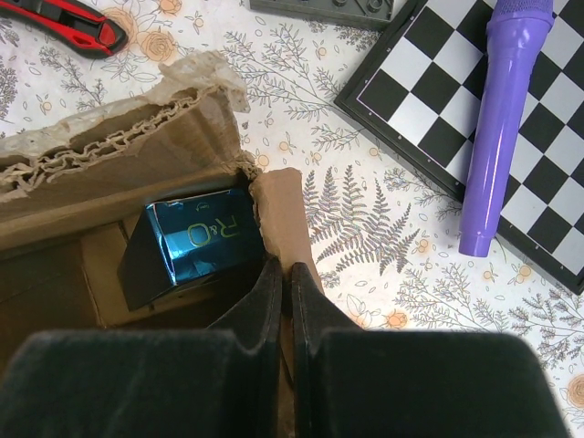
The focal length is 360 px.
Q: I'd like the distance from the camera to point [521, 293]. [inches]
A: 15 in
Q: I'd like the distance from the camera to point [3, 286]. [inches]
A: 8 in
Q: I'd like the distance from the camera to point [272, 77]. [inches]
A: 13 in
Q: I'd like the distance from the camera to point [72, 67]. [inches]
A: 13 in
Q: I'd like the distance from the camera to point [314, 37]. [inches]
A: 13 in
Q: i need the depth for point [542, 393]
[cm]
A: 3 cm
